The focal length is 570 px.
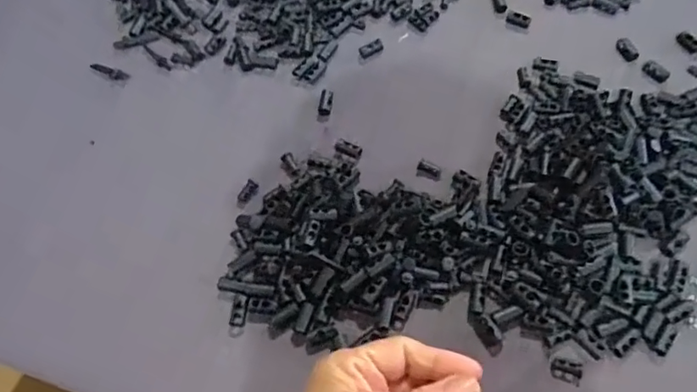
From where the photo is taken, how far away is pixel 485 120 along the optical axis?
408mm

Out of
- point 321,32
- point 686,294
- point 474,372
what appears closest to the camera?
point 474,372

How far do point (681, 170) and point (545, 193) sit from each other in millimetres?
90

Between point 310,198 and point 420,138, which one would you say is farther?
point 420,138

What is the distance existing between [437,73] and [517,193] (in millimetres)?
120

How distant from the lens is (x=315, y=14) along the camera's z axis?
1.504 feet

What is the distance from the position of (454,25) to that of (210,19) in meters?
0.199

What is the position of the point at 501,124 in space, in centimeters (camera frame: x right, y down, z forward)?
(10.9, -5.1, 40.5)

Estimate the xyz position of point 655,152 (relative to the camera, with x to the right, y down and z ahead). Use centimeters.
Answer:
(19.9, -2.8, 36.9)

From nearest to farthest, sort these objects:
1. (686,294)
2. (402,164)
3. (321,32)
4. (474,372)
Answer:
(474,372)
(686,294)
(402,164)
(321,32)

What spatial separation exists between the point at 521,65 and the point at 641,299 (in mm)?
188

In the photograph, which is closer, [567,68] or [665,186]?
[665,186]

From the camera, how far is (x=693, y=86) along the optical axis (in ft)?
1.346

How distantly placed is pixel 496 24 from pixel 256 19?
193 millimetres

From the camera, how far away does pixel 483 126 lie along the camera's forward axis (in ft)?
1.332

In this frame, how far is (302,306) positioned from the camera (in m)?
0.341

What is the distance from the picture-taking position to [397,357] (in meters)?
0.286

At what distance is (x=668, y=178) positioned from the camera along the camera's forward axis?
1.188ft

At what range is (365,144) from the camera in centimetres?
40.7

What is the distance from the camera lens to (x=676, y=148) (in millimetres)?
380

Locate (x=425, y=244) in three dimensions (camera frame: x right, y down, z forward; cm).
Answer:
(4.8, 3.0, 35.2)

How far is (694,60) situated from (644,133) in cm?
9.8
